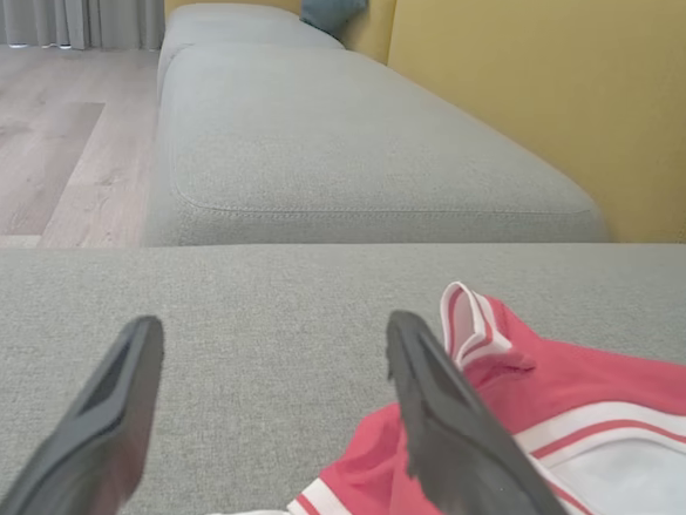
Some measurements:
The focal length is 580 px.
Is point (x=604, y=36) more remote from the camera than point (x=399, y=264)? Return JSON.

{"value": true}

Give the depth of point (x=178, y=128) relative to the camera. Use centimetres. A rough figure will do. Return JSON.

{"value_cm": 85}

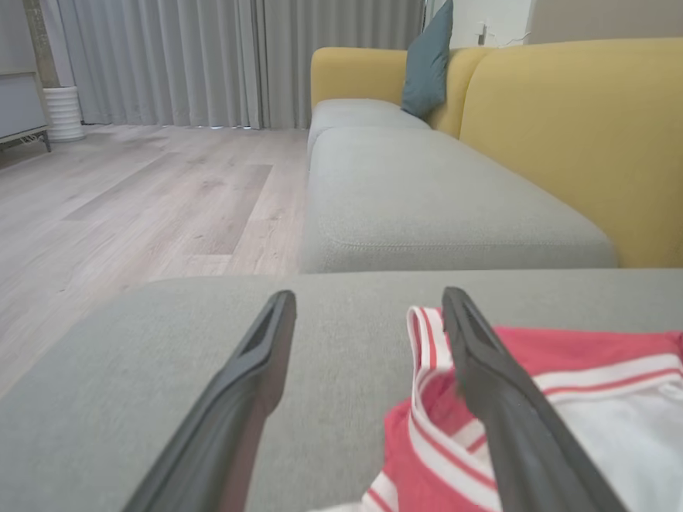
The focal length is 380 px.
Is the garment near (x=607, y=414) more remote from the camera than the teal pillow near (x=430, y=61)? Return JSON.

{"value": false}

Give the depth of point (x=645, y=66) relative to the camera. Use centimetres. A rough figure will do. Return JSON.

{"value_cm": 66}

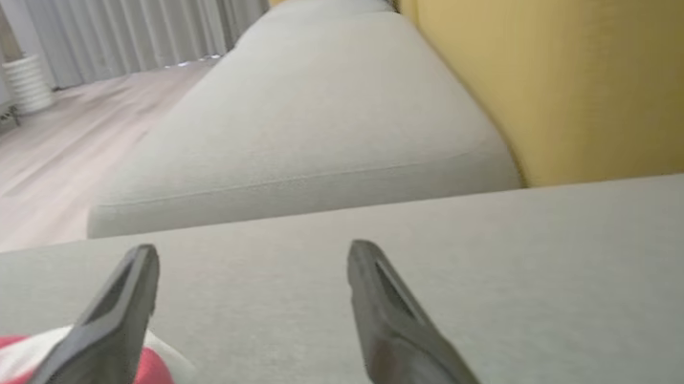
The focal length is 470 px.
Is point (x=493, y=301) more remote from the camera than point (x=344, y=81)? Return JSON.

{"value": false}

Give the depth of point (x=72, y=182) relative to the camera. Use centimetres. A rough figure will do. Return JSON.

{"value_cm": 165}

